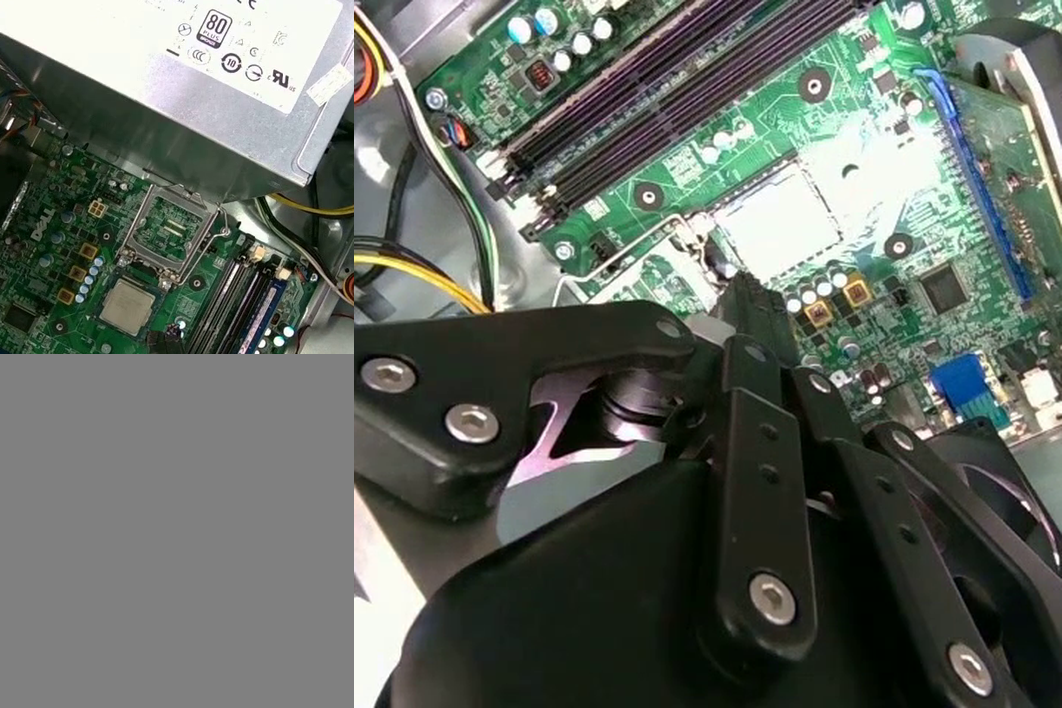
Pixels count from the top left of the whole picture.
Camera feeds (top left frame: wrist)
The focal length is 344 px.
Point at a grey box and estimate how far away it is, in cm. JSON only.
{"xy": [153, 75], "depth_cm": 11.5}
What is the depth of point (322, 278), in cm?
25.6
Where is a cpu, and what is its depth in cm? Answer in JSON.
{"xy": [126, 307], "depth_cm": 24.8}
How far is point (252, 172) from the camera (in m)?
0.127
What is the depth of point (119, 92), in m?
0.116
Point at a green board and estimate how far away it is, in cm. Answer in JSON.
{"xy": [31, 283], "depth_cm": 25.4}
